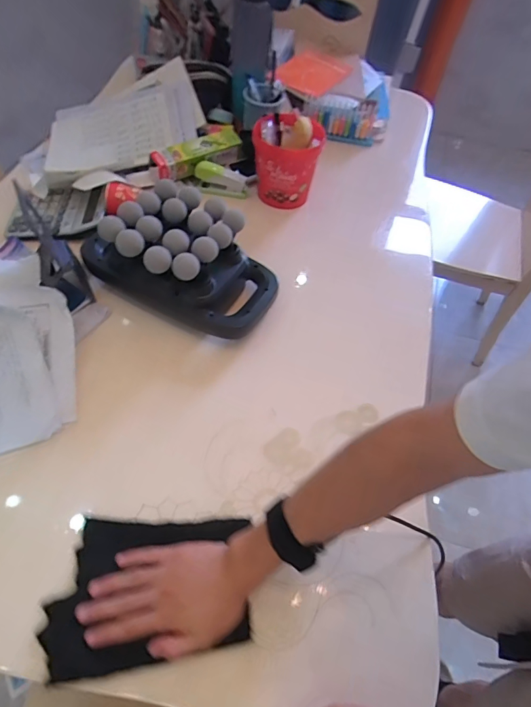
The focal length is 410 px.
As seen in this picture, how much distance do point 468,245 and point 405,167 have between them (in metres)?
0.601

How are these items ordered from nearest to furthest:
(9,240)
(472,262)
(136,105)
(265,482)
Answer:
(265,482), (9,240), (136,105), (472,262)

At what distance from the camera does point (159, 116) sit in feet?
2.895

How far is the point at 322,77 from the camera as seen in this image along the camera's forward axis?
97.0cm

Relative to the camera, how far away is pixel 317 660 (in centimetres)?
40.4

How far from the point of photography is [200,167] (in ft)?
2.646

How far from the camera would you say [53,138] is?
0.866m

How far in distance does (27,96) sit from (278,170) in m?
1.212

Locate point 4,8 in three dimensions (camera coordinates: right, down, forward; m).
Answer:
(-0.789, -1.043, 1.226)

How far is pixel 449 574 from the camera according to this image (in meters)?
0.709

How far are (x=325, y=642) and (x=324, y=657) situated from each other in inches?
0.51

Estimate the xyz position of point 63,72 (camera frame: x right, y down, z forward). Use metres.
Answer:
(-0.682, -0.948, 1.370)

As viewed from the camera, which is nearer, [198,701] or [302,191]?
[198,701]

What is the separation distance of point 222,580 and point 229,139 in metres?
0.787

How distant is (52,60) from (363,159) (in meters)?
1.117

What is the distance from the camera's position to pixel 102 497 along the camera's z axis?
486mm

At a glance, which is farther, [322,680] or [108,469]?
[108,469]

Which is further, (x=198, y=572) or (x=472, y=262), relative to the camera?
(x=472, y=262)

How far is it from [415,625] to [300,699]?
0.135m

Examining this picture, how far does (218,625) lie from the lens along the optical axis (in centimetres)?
39.2

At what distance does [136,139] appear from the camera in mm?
865

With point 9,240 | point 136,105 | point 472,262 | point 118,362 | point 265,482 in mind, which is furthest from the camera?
point 472,262

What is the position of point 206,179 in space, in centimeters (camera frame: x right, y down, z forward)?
(-12.0, -35.2, 82.1)
